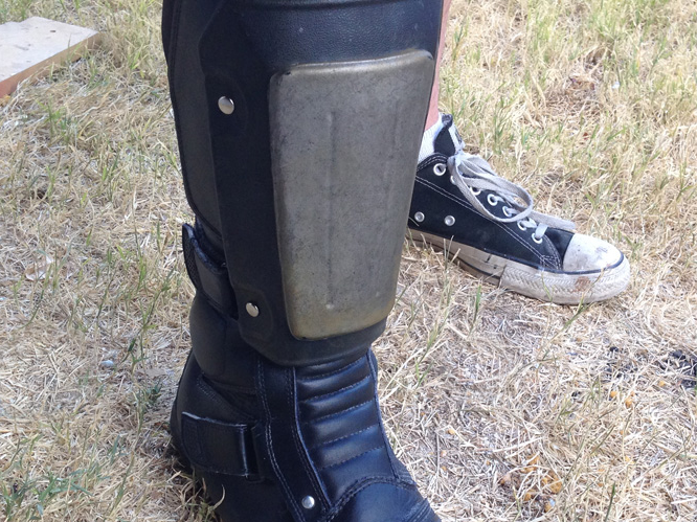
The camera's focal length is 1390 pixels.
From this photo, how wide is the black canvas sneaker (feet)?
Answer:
0.3 feet
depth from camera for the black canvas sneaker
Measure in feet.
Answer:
4.1 feet
